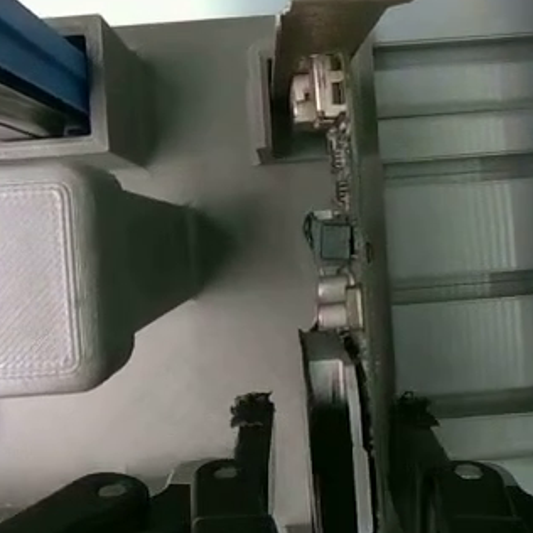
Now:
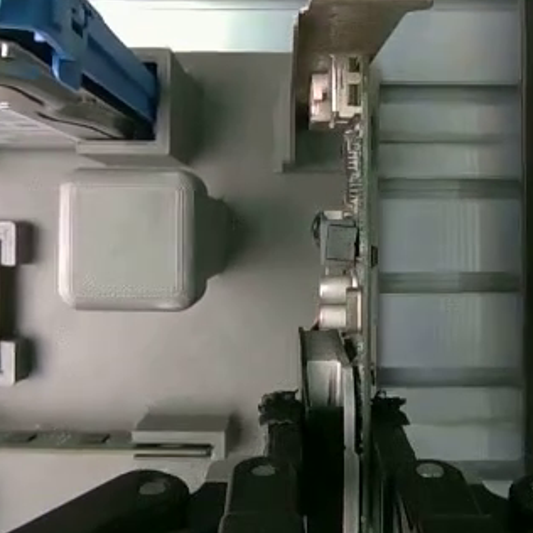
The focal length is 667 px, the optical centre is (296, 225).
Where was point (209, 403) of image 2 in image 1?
[194, 460]
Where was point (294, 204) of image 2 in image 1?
[279, 204]
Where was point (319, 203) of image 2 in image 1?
[308, 203]
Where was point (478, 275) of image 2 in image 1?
[514, 274]
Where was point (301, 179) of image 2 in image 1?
[283, 171]
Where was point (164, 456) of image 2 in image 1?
hidden
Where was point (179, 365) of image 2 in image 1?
[152, 415]
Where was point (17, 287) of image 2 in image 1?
out of view
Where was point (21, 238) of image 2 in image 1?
out of view
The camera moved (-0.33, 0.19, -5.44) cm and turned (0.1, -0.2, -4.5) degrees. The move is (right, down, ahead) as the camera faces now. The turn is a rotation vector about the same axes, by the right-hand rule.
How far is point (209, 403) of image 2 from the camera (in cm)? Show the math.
Same point in image 1: (194, 460)
Lens distortion: small
With the camera's turn undone = (194, 460) rotated by (-0.1, 0.2, 4.5) degrees = (178, 453)
Disparity in y = 453 - 403 = 50 px
Pixels from centre = 453 - 225 = 228 px
Depth = (focal length * move down - pixels from centre * move ahead) / disparity = (667 * 0.19 - 228 * (-5.44)) / 50 = (126.73 - (-1240.32)) / 50 = 1367.05 / 50 = 27.3 cm
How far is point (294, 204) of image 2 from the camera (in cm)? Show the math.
Same point in image 1: (279, 204)
Lens distortion: small
With the camera's turn undone = (279, 204) rotated by (-0.1, 0.2, 4.5) degrees = (283, 204)
Disparity in x = 283 - 294 = -11 px
Pixels from centre = 283 - 296 = -13 px
Depth = (focal length * move right - pixels from centre * move ahead) / disparity = (667 * (-0.33) - (-13) * (-5.44)) / (-11) = (-220.11 - 70.72) / (-11) = -290.83 / (-11) = 26.4 cm
